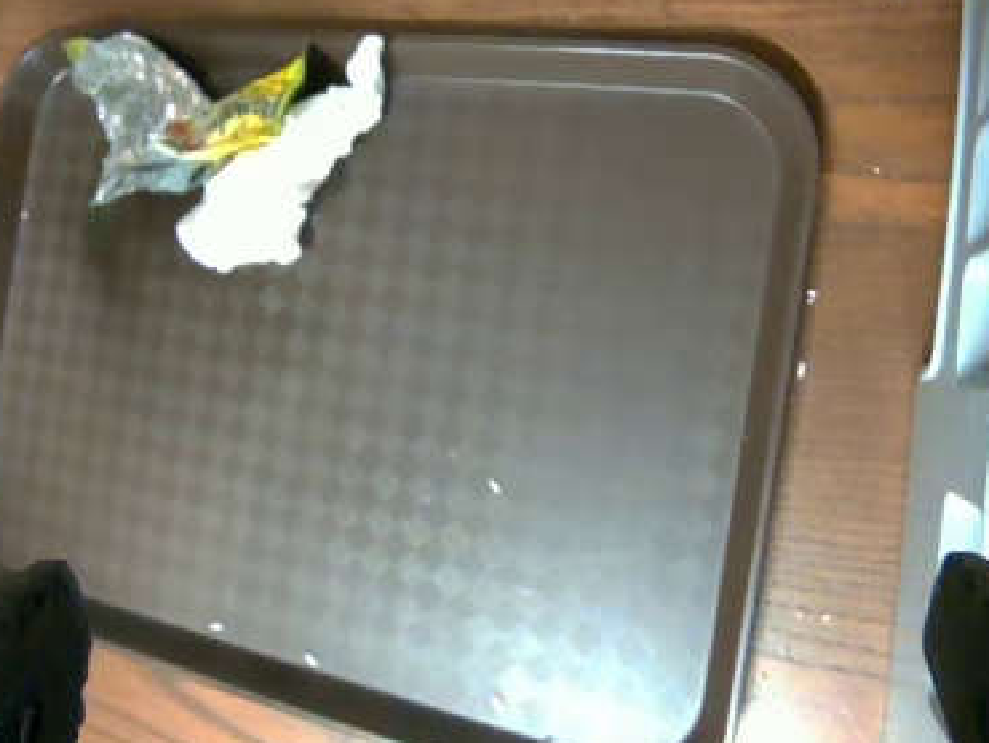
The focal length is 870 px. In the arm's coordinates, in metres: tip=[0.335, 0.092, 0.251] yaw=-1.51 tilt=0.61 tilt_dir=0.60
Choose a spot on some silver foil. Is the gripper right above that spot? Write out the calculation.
Silver foil: pixel (148, 94)
Spot straight below the gripper: (711, 457)
Error right in the image: about -0.259 m
Error up in the image: about 0.165 m
Image right, in the arm's axes = (cos(yaw), sin(yaw)) = (cos(-1.51), sin(-1.51)) = (0.061, -0.998)
Image up, in the arm's axes = (-sin(yaw), cos(yaw)) = (0.998, 0.061)
Move = error right * image right + error up * image up = -0.259 * (0.061, -0.998) + 0.165 * (0.998, 0.061) = (0.149, 0.269) m
New position = tip + move = (0.335, 0.092) + (0.149, 0.269) = (0.484, 0.361) m
Length of the move = sqrt(0.149^2 + 0.269^2) = 0.308 m
Lined up (within 0.02 m)? 0.308 >= 0.02, so no
